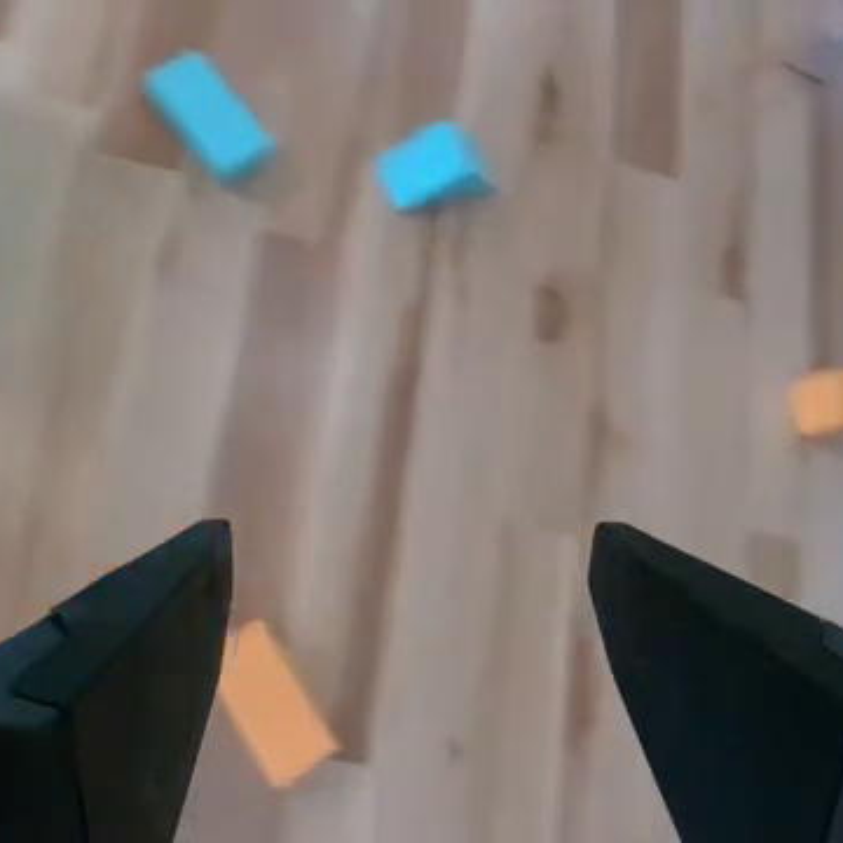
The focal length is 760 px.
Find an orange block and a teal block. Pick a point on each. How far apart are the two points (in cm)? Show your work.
Orange block: pixel (282, 724), depth ~ 30.0 cm
Teal block: pixel (214, 120), depth ~ 35.2 cm
Gap across the image ~ 26.3 cm
Depth gap = 35.2 - 30.0 = 5.2 cm
Straight-line distance = sqrt(gap across the image**2 + depth gap**2) = sqrt(26.3**2 + 5.2**2) = 26.8 cm
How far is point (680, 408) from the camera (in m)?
0.39
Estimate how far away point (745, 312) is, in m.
0.41
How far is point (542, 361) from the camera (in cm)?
37.7
